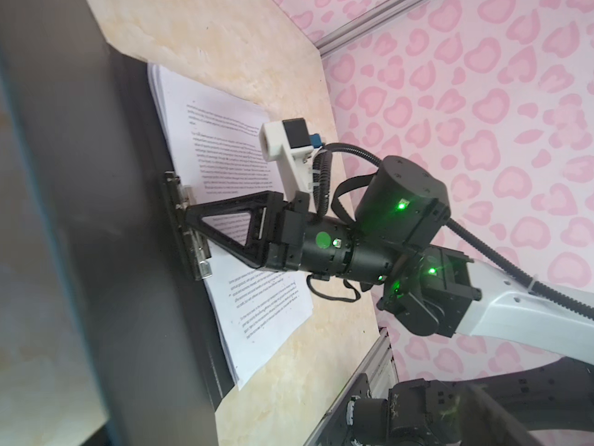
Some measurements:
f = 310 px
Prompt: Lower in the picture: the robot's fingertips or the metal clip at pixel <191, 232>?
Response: the robot's fingertips

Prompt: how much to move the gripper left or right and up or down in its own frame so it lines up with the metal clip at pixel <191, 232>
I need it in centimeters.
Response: left by 10.6 centimeters, down by 4.6 centimeters

